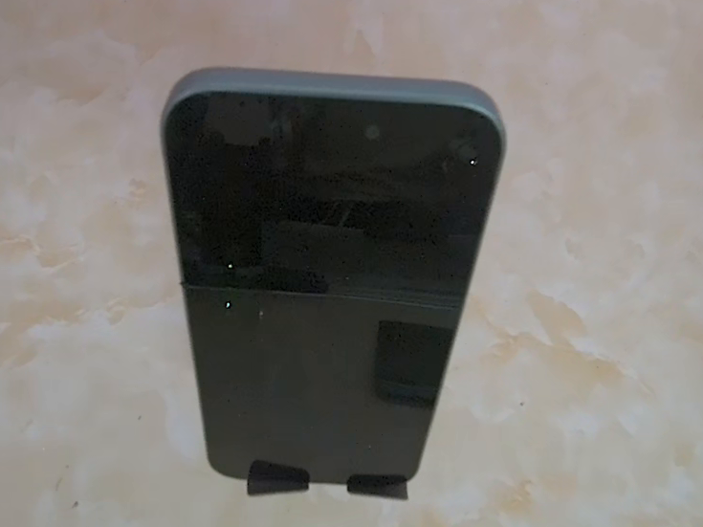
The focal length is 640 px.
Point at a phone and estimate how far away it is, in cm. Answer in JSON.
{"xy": [328, 177], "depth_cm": 13.7}
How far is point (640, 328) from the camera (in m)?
0.28
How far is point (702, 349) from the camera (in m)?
0.28
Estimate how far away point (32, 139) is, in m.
0.28
